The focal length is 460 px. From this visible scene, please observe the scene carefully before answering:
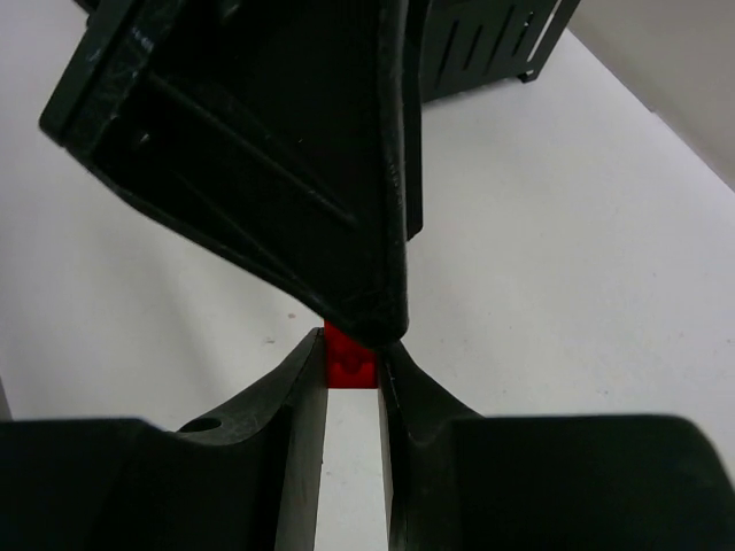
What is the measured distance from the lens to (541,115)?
510mm

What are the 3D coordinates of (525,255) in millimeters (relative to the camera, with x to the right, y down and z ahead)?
(146, -22, 427)

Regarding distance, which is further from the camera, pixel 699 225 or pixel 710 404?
pixel 699 225

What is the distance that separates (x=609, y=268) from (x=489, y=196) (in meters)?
0.133

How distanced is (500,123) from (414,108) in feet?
1.212

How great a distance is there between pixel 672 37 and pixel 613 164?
172 millimetres

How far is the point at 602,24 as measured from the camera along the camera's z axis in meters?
0.577

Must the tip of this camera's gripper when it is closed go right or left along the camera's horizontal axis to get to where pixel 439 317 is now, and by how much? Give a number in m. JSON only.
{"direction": "right", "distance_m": 0.065}

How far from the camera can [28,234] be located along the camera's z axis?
37.4 cm

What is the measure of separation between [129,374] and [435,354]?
0.238m

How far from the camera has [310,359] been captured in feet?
0.386

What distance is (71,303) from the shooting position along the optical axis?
0.355m

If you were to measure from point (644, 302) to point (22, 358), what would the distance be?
1.723 ft

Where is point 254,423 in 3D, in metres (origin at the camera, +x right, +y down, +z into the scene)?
(-0.019, 0.024, 0.075)

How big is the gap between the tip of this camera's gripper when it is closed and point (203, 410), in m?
0.232

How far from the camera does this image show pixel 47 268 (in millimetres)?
364

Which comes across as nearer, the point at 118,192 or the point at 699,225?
the point at 118,192

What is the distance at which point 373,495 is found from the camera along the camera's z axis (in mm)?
324

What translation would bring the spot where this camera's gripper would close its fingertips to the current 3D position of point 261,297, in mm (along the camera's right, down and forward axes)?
(-85, -3, 227)

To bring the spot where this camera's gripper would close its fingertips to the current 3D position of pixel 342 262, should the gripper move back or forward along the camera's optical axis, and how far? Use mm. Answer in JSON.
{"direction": "back", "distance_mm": 44}

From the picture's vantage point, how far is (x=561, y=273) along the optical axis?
1.389 ft

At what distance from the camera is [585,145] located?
0.499m

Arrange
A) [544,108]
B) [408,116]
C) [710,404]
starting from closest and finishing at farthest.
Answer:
[408,116] < [710,404] < [544,108]

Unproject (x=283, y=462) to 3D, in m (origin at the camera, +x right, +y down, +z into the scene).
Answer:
(-0.016, 0.033, 0.082)

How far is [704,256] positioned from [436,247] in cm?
28.0

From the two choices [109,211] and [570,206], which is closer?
[109,211]

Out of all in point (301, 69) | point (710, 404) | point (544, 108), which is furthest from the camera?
point (544, 108)
